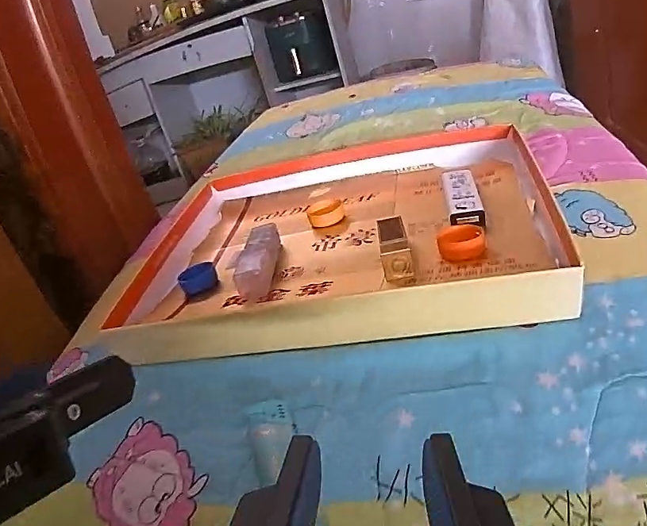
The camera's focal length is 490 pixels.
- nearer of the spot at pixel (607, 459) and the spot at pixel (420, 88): The spot at pixel (607, 459).
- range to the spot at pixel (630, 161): 364 millimeters.
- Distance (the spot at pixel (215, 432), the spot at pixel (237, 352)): 58 millimeters.
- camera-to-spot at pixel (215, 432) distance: 244 millimeters.
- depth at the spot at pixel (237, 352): 289 millimeters.
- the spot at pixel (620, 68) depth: 869 millimeters.
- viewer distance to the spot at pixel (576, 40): 1068 millimeters.
